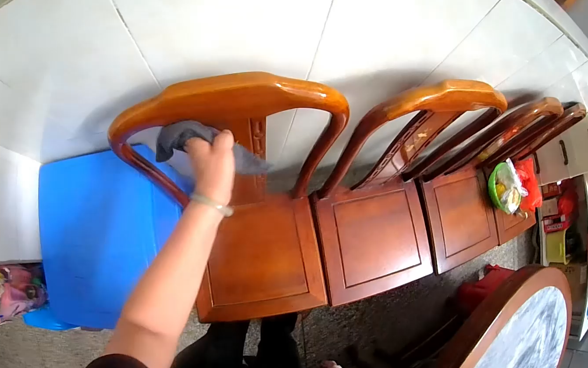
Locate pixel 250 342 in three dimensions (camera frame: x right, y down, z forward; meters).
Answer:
(-0.194, 0.770, 1.136)

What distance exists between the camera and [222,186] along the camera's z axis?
0.33 meters

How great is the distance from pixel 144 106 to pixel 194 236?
183 millimetres

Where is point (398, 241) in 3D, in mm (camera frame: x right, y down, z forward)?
(374, 202, 887)

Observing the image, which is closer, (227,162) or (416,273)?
(227,162)

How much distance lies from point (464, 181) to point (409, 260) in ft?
1.44

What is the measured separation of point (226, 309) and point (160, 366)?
0.57m

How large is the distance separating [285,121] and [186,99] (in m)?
0.40

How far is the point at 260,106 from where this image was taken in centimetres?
36.0

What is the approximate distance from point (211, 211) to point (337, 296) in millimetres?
653

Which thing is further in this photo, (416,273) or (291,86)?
(416,273)

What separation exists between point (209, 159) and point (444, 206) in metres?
0.95

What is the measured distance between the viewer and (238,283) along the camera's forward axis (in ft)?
2.54

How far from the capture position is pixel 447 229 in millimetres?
932

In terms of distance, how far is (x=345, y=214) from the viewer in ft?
2.91

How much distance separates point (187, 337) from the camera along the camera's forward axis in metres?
1.11

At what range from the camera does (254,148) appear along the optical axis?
50.4 cm

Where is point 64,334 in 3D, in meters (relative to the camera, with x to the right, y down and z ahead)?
(-1.399, 0.963, 1.010)

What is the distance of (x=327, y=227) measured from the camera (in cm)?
86.3

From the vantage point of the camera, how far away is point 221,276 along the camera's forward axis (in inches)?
30.69
